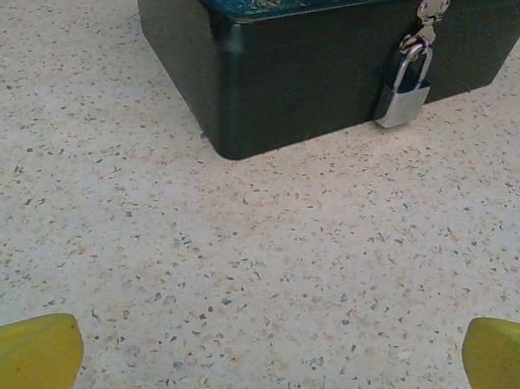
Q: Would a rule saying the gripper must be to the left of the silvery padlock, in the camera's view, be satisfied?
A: yes
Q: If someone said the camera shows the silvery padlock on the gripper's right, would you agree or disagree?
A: agree
